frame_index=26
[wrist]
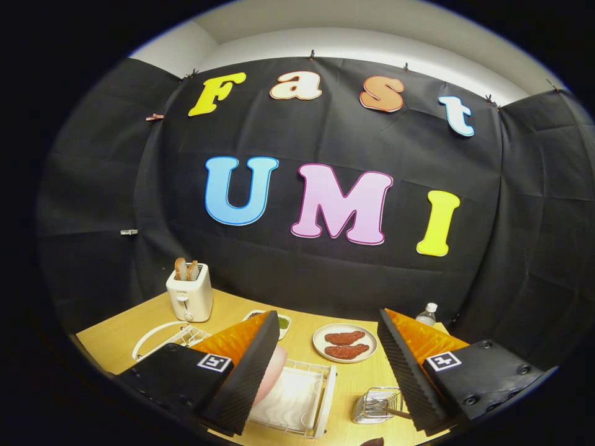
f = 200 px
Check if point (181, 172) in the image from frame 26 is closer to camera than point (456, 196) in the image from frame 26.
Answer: no
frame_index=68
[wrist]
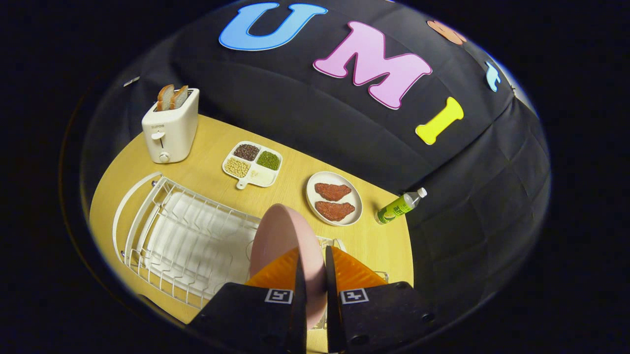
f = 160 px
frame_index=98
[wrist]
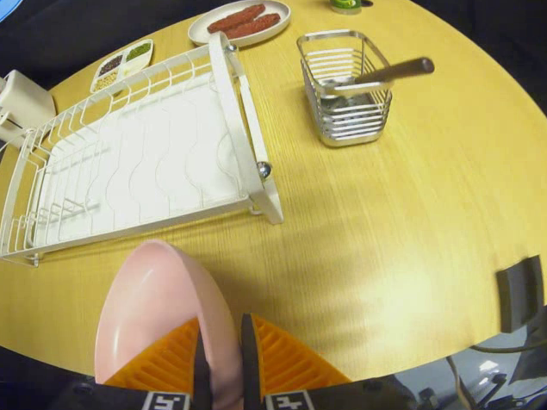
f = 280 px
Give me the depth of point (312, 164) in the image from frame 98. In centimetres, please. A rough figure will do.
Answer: 29 centimeters
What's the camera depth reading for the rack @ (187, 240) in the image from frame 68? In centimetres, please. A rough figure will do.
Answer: 21 centimeters
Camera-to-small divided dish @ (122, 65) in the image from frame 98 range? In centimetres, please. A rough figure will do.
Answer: 45 centimeters
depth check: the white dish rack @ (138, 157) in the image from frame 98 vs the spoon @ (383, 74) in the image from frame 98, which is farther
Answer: the white dish rack
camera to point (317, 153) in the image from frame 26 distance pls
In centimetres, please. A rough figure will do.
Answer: 71 centimeters
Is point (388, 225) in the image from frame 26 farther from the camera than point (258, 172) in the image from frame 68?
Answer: yes
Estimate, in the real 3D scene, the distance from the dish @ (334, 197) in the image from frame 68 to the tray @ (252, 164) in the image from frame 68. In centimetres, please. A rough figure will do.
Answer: 26 centimeters
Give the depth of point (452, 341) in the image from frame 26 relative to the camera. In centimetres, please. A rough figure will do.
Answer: 7 centimeters
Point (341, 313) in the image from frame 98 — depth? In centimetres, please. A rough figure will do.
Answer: 23 centimeters
